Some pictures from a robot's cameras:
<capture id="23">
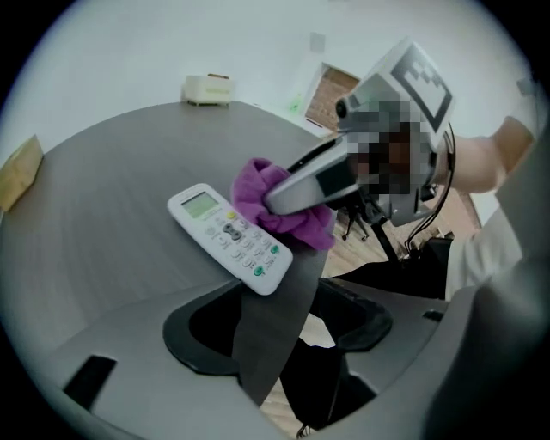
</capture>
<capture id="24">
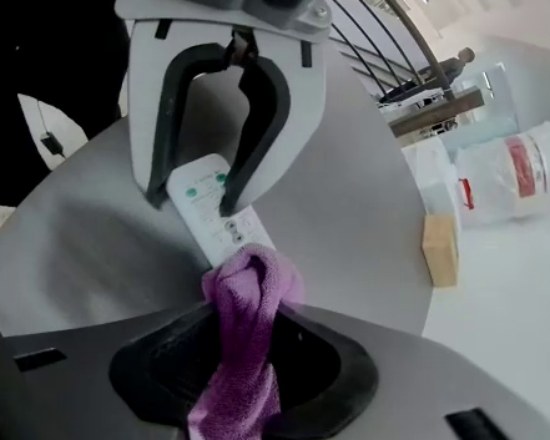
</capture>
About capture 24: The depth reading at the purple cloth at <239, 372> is 7.6 cm.
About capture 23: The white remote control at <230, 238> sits 10.7 cm from the camera.
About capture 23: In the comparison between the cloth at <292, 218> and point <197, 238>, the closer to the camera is point <197, 238>.
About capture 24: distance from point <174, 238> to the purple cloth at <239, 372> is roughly 9.6 cm
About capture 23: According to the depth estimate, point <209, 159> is 19.5 cm from the camera.
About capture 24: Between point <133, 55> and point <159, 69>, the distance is 1.6 cm.
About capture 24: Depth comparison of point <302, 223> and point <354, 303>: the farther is point <354, 303>.
